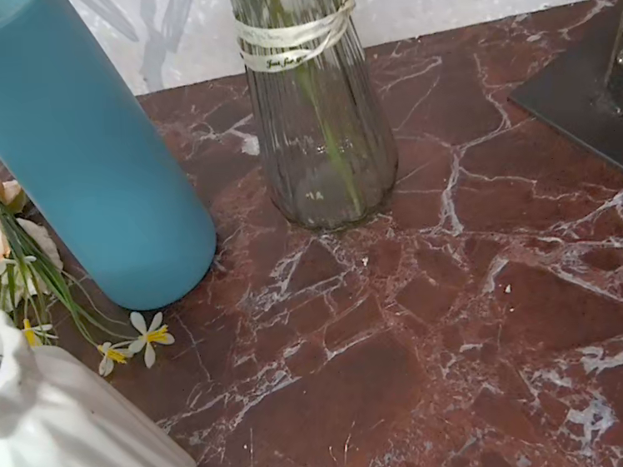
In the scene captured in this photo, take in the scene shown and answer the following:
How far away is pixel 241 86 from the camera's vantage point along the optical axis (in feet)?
1.905

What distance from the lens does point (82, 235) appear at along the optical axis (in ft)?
1.222

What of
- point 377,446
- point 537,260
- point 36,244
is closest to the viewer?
point 377,446

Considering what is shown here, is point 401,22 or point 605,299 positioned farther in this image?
point 401,22

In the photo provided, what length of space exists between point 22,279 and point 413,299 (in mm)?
308

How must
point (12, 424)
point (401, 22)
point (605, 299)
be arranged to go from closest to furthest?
point (12, 424) < point (605, 299) < point (401, 22)

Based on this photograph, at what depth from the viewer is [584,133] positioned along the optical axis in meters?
0.440

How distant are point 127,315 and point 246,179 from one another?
14.8 centimetres

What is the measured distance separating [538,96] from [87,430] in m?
0.414

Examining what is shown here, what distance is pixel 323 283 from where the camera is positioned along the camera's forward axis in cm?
41.7

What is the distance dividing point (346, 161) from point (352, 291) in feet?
0.286

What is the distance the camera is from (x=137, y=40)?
23.44 inches

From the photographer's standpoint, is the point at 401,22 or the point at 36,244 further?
the point at 401,22

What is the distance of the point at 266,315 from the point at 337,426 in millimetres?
99

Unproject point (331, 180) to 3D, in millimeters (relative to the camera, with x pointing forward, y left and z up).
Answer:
(401, -14, 33)

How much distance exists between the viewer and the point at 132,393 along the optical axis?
1.308ft

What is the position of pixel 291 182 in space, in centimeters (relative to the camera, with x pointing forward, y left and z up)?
(41.2, 1.4, 3.2)

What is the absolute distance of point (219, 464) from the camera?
1.154 ft

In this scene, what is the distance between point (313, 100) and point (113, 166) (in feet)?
0.417

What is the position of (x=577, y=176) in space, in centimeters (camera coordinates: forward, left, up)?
(42.2, -19.9, 3.8)

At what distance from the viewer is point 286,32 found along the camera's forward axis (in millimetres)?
328

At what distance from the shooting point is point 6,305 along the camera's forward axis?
1.483 feet
